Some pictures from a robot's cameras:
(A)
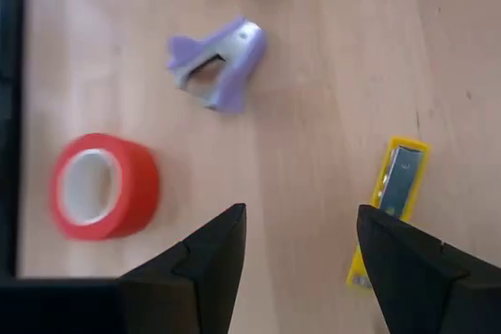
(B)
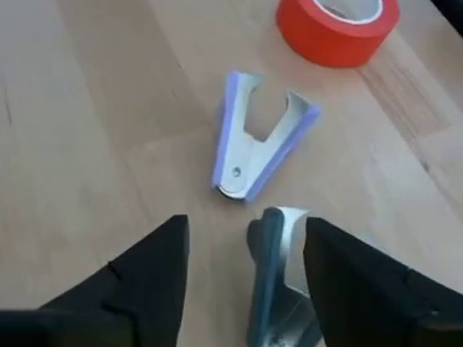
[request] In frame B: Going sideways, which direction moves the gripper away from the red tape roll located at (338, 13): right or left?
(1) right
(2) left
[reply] 2
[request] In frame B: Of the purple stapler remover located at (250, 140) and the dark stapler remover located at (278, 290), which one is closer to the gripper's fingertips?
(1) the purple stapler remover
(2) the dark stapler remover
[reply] 2
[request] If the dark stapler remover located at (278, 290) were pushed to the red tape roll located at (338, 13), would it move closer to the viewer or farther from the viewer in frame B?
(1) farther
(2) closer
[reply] 1
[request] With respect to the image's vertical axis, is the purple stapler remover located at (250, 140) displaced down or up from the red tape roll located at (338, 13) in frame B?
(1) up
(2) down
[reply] 2
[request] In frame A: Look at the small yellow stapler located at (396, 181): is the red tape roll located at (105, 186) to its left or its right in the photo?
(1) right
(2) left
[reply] 2
